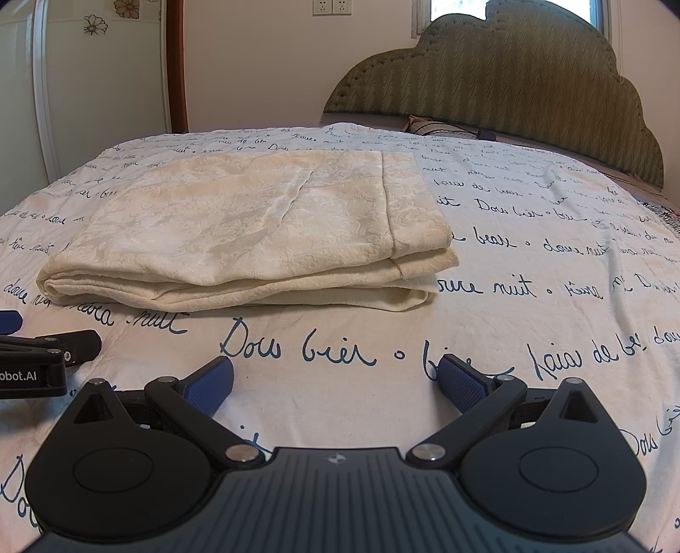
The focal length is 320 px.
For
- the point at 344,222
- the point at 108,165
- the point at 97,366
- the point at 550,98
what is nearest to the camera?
the point at 97,366

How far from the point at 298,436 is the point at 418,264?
0.353ft

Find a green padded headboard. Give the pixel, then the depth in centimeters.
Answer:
[510, 77], 106.8 centimeters

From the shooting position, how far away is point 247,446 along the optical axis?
0.197 feet

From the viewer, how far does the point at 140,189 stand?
254 mm

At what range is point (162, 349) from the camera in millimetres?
149

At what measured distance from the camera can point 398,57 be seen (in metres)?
1.114

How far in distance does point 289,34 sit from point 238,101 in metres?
0.419

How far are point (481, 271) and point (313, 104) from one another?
1.398 meters

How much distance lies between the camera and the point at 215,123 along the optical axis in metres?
1.395

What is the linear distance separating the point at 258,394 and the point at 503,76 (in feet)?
5.221

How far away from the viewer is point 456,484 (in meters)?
0.048

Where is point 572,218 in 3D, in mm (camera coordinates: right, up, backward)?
(279, 80, -295)

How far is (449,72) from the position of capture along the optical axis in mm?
1116

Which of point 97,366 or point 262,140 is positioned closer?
point 97,366

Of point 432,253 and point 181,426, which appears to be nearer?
point 181,426

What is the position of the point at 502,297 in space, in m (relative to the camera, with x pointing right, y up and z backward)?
(0.109, -0.008, -0.189)

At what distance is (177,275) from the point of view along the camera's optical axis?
156 mm
